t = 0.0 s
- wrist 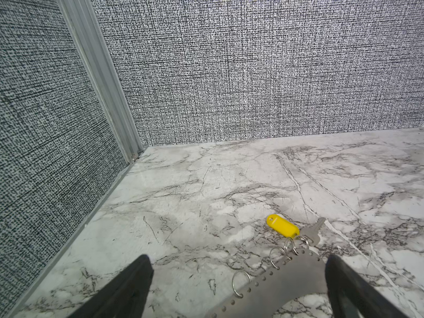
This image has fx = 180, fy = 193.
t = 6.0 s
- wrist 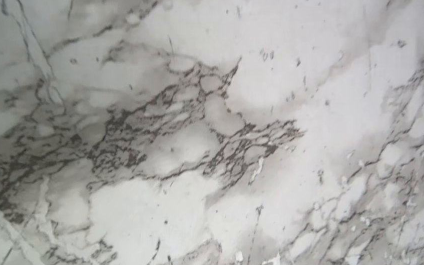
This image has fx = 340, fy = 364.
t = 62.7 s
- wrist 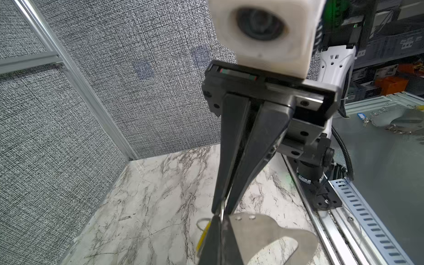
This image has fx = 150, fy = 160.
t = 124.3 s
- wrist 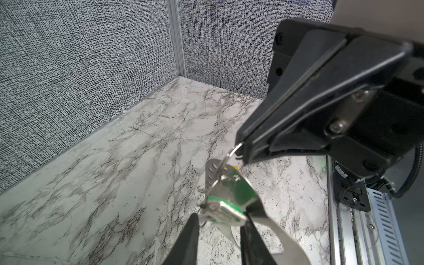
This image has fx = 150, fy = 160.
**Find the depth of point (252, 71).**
Around 67.1 centimetres.

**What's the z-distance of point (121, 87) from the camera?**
Around 57.2 centimetres.

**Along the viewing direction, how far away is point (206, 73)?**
Around 78.4 centimetres.

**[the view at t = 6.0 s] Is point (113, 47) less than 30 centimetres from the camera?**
Yes.

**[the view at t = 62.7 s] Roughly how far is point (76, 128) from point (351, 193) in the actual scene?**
Around 93.7 centimetres.

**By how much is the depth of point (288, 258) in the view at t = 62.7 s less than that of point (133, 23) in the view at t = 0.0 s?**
11.3 centimetres.

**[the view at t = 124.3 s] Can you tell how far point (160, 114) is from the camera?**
Around 56.4 centimetres.

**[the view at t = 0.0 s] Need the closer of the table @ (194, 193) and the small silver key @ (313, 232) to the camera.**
The small silver key.

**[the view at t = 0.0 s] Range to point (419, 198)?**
Around 23.5 centimetres.

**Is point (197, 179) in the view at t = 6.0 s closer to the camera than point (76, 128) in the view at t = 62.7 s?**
Yes.

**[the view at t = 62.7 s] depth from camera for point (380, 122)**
Around 52.7 centimetres.

